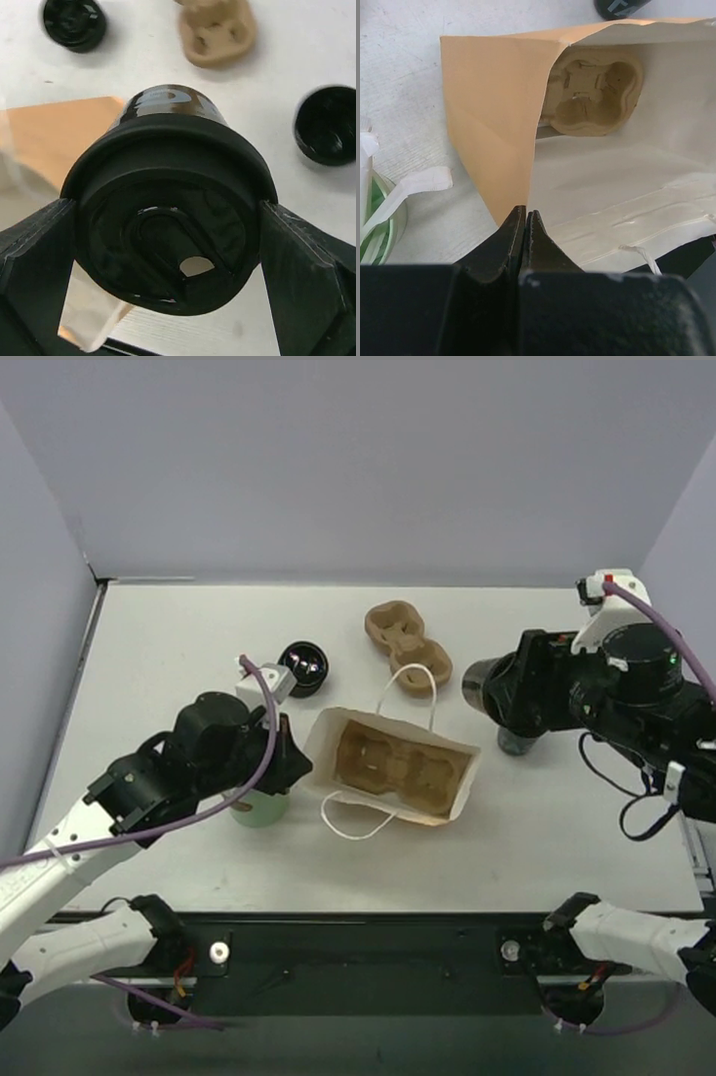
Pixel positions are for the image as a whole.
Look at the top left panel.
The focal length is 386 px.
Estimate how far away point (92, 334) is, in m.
0.296
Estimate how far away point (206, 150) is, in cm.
13.7
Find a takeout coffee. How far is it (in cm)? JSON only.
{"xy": [172, 246], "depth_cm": 14.6}
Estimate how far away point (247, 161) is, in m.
0.139
